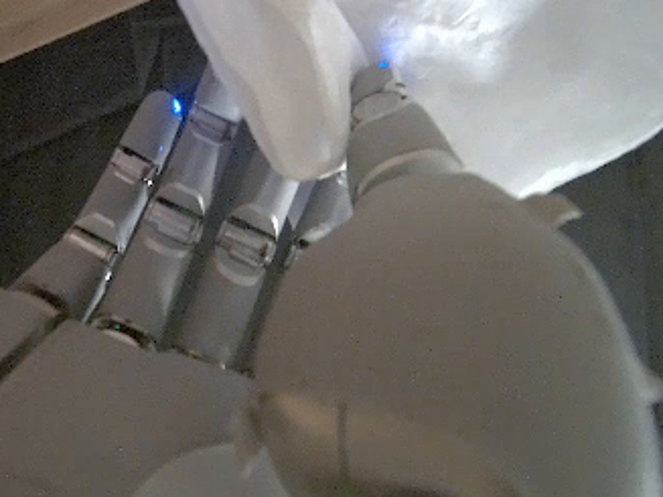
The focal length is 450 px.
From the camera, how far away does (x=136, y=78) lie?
20.69 inches

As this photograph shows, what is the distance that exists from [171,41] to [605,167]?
50.2 cm

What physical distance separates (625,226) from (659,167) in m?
0.063

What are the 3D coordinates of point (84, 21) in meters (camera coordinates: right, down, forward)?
(-0.282, -0.241, 0.468)

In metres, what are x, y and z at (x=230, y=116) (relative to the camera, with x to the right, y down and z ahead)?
(-0.029, -0.034, 0.123)

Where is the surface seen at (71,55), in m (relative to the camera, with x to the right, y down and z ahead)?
(-0.328, -0.227, 0.516)

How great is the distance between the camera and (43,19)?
41.7cm

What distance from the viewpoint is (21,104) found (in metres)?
0.531

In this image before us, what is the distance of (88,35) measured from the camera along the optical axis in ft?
1.674

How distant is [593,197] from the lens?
57.6 centimetres

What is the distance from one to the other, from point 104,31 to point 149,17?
61 millimetres

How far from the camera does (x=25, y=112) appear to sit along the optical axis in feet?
1.752

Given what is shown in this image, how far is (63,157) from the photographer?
1.805 ft

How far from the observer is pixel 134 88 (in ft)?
1.736

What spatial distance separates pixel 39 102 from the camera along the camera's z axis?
531 millimetres
